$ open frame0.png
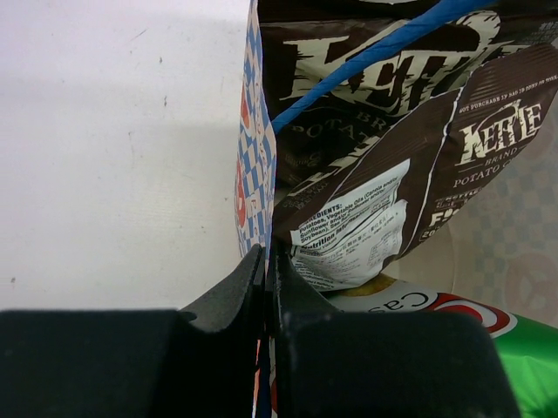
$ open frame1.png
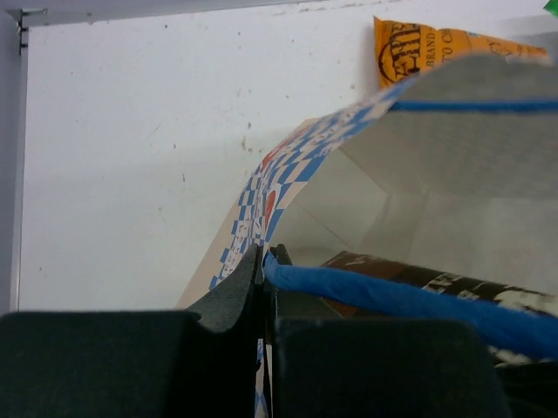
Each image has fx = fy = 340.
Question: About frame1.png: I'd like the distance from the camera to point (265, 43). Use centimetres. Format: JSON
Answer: {"answer_cm": 51.1}

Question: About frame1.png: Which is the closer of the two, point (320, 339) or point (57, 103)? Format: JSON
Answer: {"answer": "point (320, 339)"}

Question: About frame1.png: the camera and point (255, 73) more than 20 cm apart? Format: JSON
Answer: {"answer": true}

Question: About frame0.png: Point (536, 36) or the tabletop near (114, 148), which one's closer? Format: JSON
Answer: {"answer": "point (536, 36)"}

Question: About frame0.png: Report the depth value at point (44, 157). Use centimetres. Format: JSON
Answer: {"answer_cm": 34.2}

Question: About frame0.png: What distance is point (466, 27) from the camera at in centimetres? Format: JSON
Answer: {"answer_cm": 15.6}

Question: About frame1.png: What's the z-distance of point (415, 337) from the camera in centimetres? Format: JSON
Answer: {"answer_cm": 3.3}

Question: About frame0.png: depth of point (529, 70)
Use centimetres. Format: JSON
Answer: {"answer_cm": 15.9}

